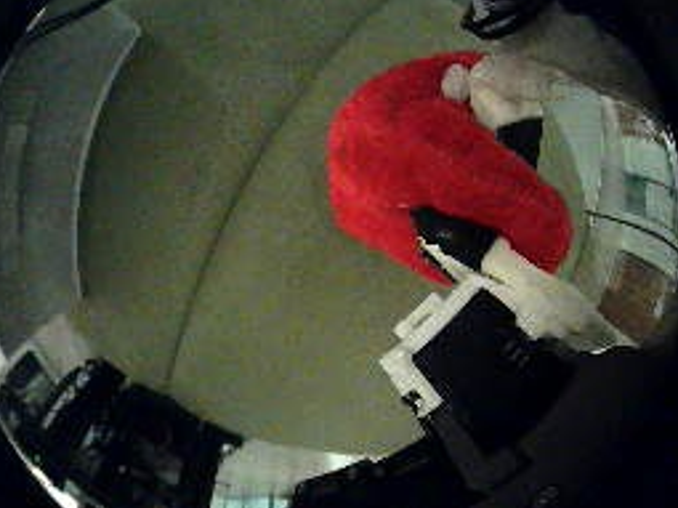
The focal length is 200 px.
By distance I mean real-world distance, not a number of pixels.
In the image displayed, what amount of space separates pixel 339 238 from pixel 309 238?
25 mm

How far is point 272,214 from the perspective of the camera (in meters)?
0.156

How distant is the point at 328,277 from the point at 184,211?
142 mm

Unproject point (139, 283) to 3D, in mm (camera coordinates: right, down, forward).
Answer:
(-212, 35, 152)

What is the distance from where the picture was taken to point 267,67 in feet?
0.391

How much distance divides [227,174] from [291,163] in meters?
0.054

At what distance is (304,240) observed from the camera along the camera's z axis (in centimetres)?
16.7

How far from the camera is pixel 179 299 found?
165 mm

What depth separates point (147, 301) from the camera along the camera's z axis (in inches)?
6.27

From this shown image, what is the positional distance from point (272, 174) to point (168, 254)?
126 mm

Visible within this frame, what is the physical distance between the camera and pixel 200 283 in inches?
6.63

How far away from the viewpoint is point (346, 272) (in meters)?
0.181

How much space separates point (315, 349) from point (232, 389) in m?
0.133

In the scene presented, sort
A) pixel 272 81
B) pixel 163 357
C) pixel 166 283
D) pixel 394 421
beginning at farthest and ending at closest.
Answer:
pixel 394 421 > pixel 163 357 > pixel 166 283 > pixel 272 81

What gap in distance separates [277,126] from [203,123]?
0.066m

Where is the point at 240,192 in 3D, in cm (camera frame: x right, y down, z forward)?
(-8.0, -5.0, 14.8)

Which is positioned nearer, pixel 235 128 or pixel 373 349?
pixel 235 128

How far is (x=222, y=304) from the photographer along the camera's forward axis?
173 millimetres

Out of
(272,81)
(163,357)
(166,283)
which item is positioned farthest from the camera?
(163,357)

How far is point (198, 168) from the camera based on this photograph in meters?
0.135

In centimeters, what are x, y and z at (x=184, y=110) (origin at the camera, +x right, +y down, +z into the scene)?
(-13.1, -12.5, 11.7)

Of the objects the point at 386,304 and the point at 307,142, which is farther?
the point at 386,304

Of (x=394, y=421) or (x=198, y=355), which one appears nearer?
(x=198, y=355)
